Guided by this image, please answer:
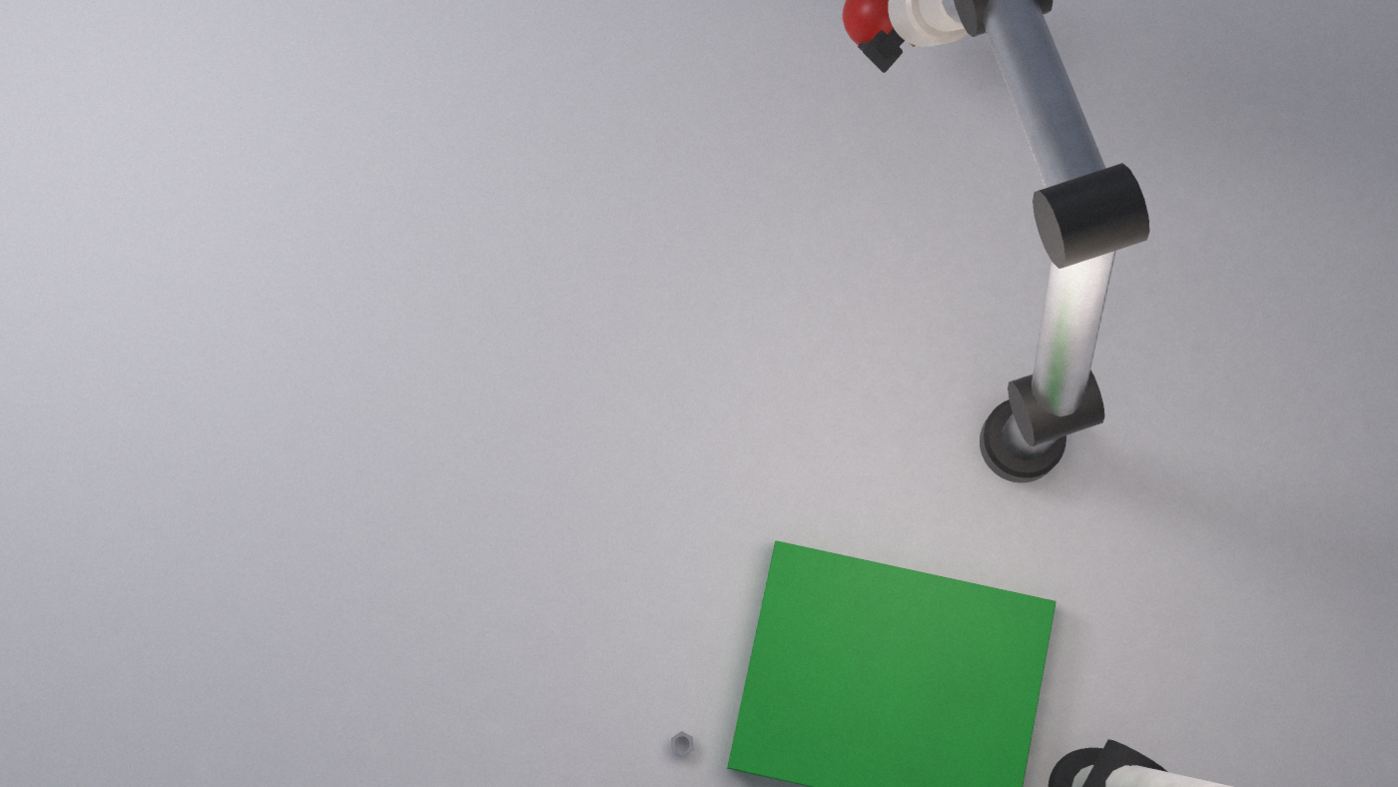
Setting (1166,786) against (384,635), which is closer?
(1166,786)

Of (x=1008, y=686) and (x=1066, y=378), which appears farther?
(x=1008, y=686)

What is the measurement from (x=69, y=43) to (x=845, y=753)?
97.7cm

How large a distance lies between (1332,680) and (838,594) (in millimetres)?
443

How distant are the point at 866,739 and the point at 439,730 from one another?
14.66 inches

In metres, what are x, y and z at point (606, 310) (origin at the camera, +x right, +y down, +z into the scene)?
(-0.085, -0.076, 1.800)

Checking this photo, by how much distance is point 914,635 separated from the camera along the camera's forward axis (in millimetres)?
1715

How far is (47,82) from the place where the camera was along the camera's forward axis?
184.6 cm

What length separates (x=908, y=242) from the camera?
5.950 ft

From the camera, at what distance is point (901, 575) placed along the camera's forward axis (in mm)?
1726

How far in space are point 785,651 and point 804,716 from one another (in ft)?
0.19

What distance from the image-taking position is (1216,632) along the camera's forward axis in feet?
5.71

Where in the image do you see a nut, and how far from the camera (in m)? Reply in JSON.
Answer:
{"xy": [682, 752], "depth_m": 1.708}

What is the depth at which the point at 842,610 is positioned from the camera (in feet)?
5.64

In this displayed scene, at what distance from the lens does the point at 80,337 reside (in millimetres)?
1795

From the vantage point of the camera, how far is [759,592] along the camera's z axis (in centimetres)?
174.7

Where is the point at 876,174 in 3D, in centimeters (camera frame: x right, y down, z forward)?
(16.5, -20.4, 182.7)
